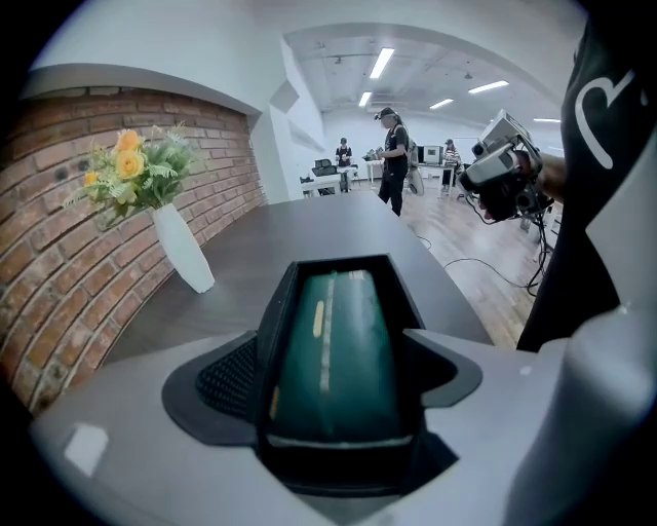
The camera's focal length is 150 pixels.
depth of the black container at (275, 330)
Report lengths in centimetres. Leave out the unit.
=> 11.8
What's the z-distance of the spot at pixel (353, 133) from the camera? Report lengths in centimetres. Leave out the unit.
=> 378.9
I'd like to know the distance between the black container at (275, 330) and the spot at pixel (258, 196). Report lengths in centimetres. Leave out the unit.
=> 104.5
